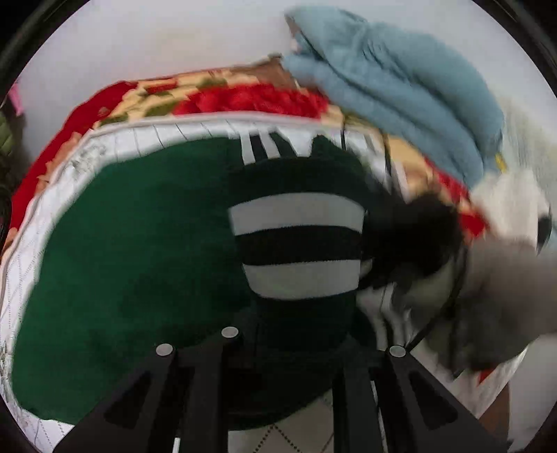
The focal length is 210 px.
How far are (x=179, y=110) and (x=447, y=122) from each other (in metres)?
0.859

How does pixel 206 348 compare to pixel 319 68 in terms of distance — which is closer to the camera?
pixel 206 348

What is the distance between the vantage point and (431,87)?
442mm

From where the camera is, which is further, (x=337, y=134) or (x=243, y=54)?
(x=243, y=54)

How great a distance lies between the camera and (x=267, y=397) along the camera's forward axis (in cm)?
6.8

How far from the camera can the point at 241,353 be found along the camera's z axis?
2.94 inches

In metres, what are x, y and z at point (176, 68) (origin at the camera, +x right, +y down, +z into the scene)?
(-0.552, -0.883, 0.757)

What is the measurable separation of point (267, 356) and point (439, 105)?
81.7 cm

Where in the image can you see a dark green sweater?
[132,251]

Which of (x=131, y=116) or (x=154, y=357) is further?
(x=131, y=116)

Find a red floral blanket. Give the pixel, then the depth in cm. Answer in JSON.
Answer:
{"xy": [244, 98], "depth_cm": 54.9}

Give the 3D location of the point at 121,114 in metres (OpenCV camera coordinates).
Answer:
(-0.561, -0.427, 0.495)

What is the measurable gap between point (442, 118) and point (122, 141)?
0.976m

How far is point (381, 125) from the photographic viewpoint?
61.5 centimetres

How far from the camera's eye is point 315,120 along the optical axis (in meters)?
0.532

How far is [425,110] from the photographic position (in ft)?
1.659

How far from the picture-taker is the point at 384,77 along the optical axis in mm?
542

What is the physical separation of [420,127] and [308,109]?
38.5 cm

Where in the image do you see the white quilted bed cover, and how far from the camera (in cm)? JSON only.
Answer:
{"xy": [115, 143], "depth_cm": 39.9}

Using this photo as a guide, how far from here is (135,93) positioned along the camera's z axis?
23.28 inches

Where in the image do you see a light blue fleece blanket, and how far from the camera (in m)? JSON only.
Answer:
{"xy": [393, 84], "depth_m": 0.530}
